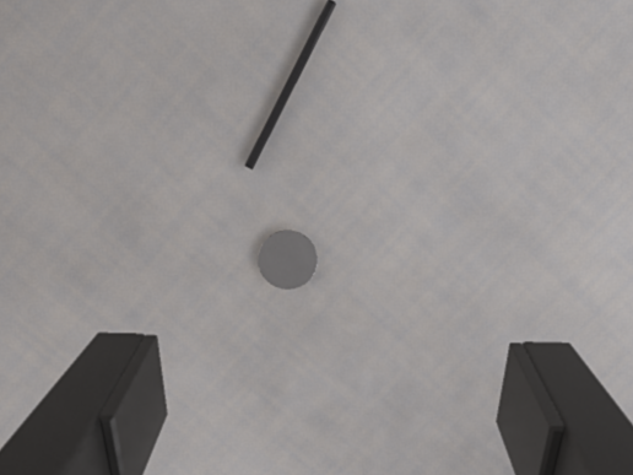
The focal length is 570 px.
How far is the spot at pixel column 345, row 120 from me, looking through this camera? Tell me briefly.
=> About 0.206 m from the camera.
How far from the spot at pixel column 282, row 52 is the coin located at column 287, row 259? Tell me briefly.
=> Estimated: 0.074 m.
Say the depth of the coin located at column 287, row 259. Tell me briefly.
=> About 0.212 m.
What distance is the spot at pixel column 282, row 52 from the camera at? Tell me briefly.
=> Roughly 0.202 m.
